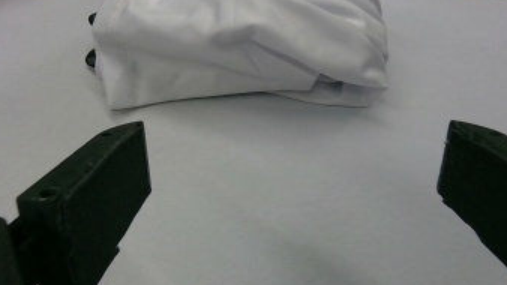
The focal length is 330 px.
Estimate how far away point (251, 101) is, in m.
0.215
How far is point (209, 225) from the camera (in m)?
0.151
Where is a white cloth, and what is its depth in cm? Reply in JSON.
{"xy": [203, 33], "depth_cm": 17.4}
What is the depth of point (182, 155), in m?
0.182
